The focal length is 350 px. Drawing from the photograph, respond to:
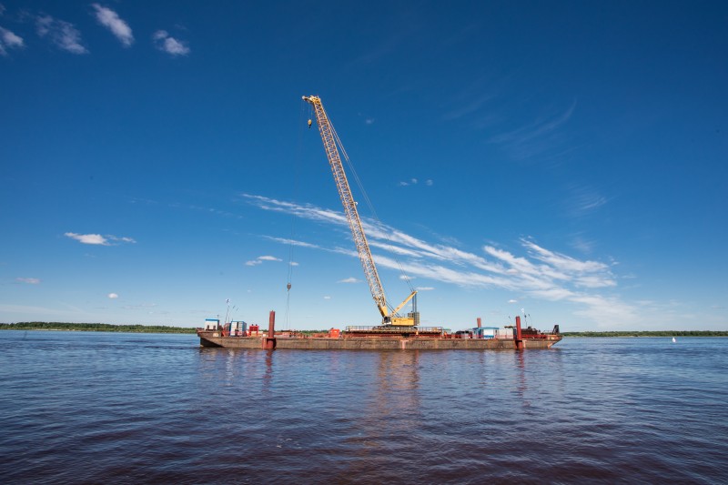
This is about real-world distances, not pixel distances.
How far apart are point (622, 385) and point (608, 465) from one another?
2578 cm

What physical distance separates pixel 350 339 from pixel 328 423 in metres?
62.9

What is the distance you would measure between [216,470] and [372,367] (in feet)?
118

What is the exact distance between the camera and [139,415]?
1997cm

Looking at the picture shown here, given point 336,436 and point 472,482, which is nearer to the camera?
point 472,482

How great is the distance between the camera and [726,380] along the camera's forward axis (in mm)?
36250

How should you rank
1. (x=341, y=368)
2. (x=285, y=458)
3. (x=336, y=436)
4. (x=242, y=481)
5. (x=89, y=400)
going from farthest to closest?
(x=341, y=368) > (x=89, y=400) > (x=336, y=436) > (x=285, y=458) > (x=242, y=481)

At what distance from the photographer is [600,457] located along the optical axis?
44.5 feet

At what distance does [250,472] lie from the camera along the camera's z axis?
456 inches

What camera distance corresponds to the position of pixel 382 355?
67.9 metres

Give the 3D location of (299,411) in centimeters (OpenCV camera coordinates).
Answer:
(-379, 999, 2069)

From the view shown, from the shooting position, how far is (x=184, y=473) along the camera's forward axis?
38.0ft

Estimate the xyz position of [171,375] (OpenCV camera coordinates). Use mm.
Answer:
(-20942, 14457, 38125)

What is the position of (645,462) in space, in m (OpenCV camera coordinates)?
(10.61, 8.29, 13.20)

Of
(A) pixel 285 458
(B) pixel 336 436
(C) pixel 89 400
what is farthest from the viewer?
(C) pixel 89 400

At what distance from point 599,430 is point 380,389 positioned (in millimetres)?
15762

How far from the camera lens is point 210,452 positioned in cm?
1359

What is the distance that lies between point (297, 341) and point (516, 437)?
66973 millimetres

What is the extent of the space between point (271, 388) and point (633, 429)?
79.8 ft

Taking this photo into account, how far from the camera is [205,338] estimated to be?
7669 centimetres

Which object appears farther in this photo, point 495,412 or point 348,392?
point 348,392

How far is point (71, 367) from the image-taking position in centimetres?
4425
